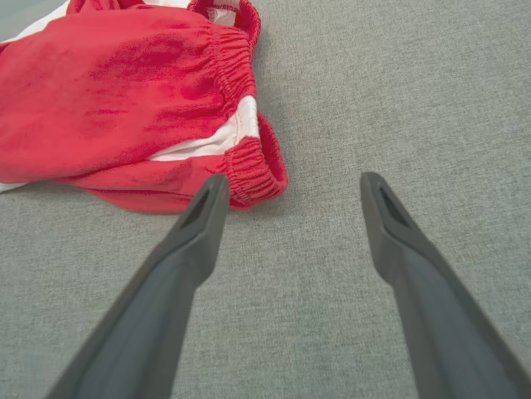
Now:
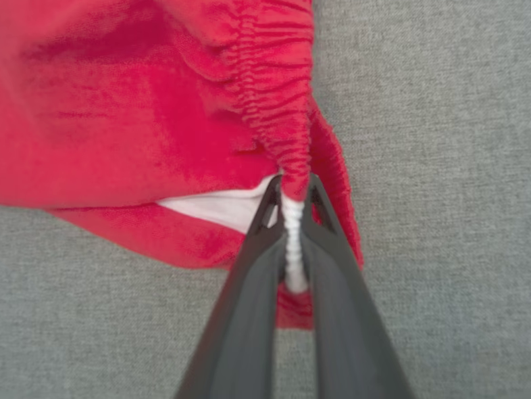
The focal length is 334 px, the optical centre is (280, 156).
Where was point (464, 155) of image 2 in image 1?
[354, 129]
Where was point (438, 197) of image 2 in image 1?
[339, 157]
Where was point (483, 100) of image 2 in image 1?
[365, 97]
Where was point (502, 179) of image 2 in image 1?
[381, 140]
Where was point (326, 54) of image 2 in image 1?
[267, 85]
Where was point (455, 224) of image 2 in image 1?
[352, 172]
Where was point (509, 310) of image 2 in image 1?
hidden
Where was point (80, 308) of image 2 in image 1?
[97, 265]
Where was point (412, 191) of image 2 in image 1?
[322, 155]
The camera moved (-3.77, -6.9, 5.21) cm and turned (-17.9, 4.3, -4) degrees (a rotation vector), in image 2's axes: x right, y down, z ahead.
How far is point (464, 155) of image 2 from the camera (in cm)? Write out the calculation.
Match in image 1: (354, 129)
Lens distortion: small
With the camera's turn undone = (354, 129) rotated by (17.9, -4.3, 4) degrees = (338, 24)
Disparity in y = 24 - 155 = -131 px
Pixels from centre = 24 - 156 = -132 px
Depth = (focal length * move down - pixels from centre * move ahead) / disparity = (334 * (-6.9) - (-132) * 5.21) / (-131) = (-2304.6 - (-687.72)) / (-131) = -1616.88 / (-131) = 12.3 cm
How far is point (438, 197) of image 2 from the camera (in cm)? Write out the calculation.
Match in image 1: (339, 157)
Lens distortion: small
With the camera's turn undone = (339, 157) rotated by (17.9, -4.3, 4) degrees = (319, 53)
Disparity in y = 53 - 197 = -144 px
Pixels from centre = 53 - 156 = -103 px
Depth = (focal length * move down - pixels from centre * move ahead) / disparity = (334 * (-6.9) - (-103) * 5.21) / (-144) = (-2304.6 - (-536.63)) / (-144) = -1767.97 / (-144) = 12.3 cm
